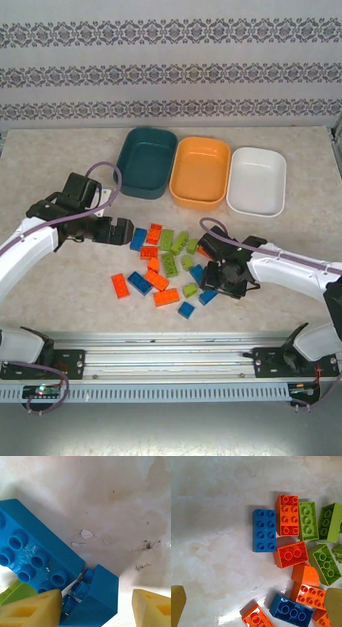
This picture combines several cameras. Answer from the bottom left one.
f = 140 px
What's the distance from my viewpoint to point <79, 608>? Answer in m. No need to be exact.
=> 0.08 meters
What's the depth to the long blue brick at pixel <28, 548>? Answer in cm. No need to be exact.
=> 9 centimeters
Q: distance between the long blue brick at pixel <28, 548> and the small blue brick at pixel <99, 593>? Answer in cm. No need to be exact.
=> 5 centimeters
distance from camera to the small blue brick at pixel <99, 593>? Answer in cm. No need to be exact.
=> 8 centimeters
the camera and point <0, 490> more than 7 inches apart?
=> no
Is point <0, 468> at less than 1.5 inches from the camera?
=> no
